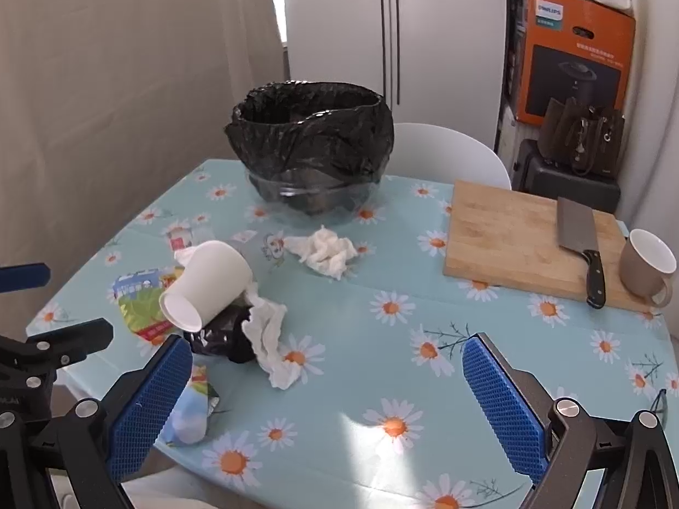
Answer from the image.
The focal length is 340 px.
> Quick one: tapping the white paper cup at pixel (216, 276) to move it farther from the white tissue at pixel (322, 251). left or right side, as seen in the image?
Right
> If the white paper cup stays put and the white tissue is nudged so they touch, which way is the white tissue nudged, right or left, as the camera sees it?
Left
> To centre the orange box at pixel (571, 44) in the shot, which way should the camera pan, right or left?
Right
